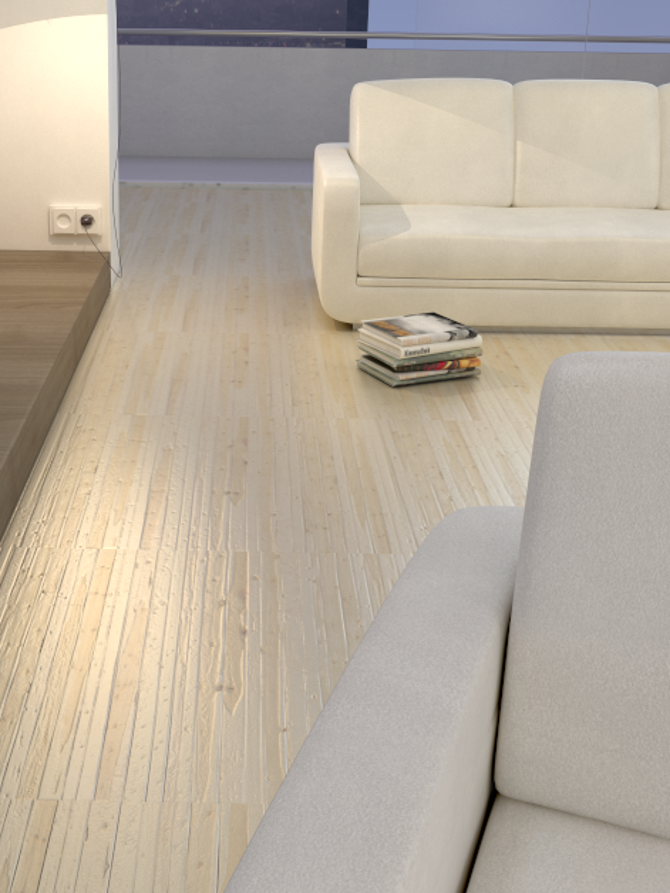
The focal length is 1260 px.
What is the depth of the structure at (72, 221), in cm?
503.3
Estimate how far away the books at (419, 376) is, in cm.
412.5
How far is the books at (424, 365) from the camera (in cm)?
411.9
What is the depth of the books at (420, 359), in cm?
410.6
